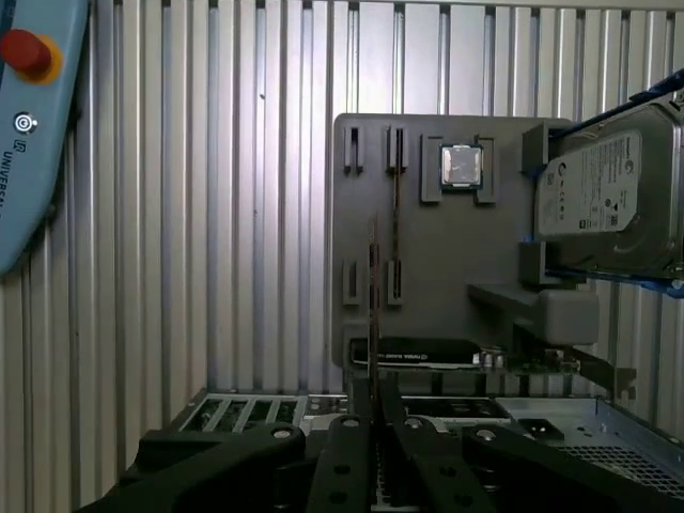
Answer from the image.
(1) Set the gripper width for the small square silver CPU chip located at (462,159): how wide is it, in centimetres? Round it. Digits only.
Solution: 3
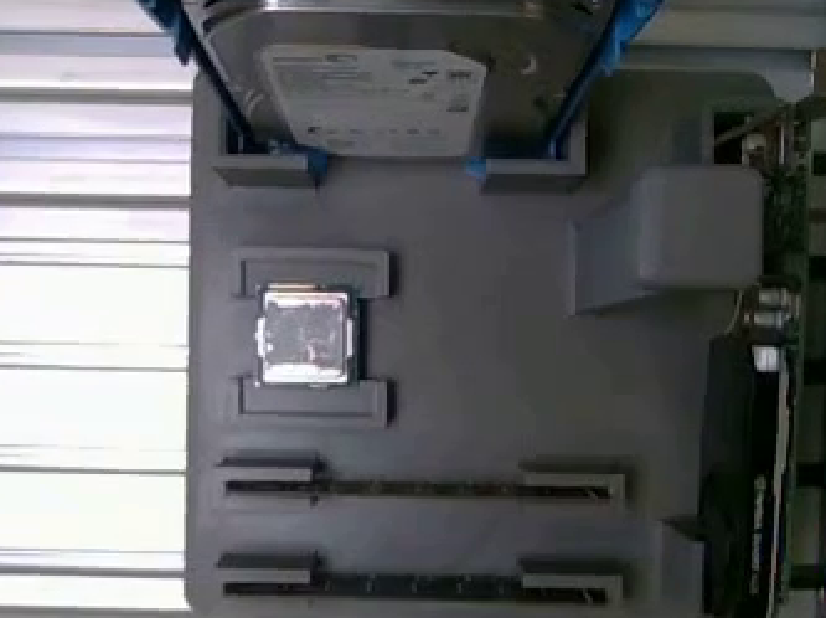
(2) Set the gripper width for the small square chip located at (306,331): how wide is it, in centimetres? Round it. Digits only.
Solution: 4
